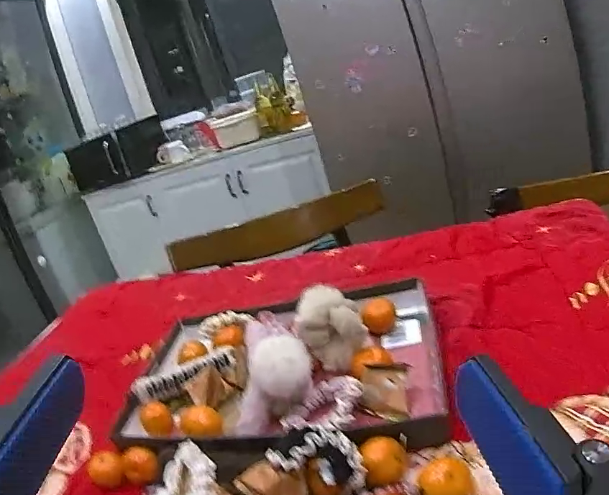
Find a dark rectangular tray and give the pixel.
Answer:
(431,355)

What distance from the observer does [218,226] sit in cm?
205.1

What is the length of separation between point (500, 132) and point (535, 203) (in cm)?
63.8

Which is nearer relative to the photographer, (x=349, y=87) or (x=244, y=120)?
(x=349, y=87)

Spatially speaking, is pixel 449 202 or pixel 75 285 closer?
pixel 449 202

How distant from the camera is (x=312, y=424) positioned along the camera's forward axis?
14.62 inches

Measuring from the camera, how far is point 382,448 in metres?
0.302

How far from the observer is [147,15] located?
7.005ft

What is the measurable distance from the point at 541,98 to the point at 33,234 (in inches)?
89.10

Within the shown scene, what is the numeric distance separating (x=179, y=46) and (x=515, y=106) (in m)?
1.787

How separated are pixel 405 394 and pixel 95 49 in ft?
8.295

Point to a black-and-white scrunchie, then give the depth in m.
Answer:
(318,448), 0.279 m

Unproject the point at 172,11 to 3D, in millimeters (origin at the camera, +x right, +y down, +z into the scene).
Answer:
(-706, -1288, 2101)

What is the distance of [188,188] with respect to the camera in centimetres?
200.5

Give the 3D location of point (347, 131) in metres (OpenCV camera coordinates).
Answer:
(0.139, -0.363, 1.359)

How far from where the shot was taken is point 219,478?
31.8 centimetres

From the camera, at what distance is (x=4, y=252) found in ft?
5.697

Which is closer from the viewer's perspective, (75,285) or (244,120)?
(244,120)

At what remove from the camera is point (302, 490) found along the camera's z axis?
29.6 cm
